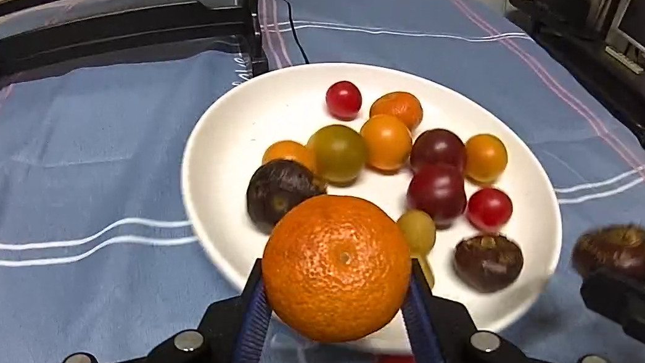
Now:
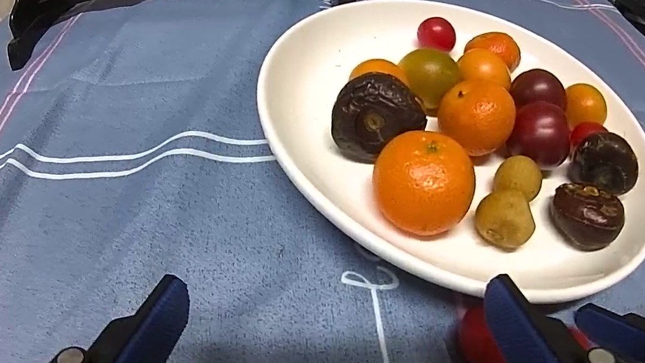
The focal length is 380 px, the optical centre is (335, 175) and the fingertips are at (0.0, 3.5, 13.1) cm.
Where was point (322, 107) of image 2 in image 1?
[239, 184]
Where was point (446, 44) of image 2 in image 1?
[353, 106]
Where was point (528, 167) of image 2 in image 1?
[426, 223]
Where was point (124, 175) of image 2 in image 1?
[74, 261]
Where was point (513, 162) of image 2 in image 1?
[412, 217]
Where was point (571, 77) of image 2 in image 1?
[473, 127]
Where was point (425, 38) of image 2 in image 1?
[332, 102]
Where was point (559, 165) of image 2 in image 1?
[457, 217]
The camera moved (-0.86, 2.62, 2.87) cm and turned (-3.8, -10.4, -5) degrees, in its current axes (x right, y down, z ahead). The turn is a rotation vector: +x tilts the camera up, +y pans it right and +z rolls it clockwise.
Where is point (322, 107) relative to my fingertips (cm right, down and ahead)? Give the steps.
Match in image 1: (239, 184)
Lens distortion: small
With the camera's turn undone = (239, 184) rotated by (3.8, 10.4, 5) degrees = (310, 154)
Parallax in y = 154 - 107 = 47 px
Pixels from centre = 154 - 175 = -21 px
Depth = (focal length * move down - pixels from centre * move ahead) / parallax = (380 * 2.62 - (-21) * 2.87) / 47 = (995.6 - (-60.27)) / 47 = 1055.87 / 47 = 22.5 cm
Right of the camera = (x - centre x) * depth / focal length = (322 - 335) * 22.5 / 380 = -0.8 cm
Down from the camera = (y - centre y) * depth / focal length = (107 - 175) * 22.5 / 380 = -4.0 cm
Offset = (right, down, depth) - fingertips = (-0.8, -4.0, 22.5) - (0.0, 3.5, 13.1) = (-0.8, -7.5, 9.4) cm
Between the fingers? no
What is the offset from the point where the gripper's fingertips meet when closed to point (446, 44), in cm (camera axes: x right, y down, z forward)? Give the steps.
Match in image 1: (353, 106)
Lens distortion: too large to triangulate
Depth ~ 26.3 cm
Right of the camera ~ 8.3 cm
Down from the camera ~ -9.8 cm
Offset = (right, down, depth) - fingertips = (8.3, -9.8, 26.3) - (0.0, 3.5, 13.1) = (8.3, -13.3, 13.2) cm
Between the fingers? no
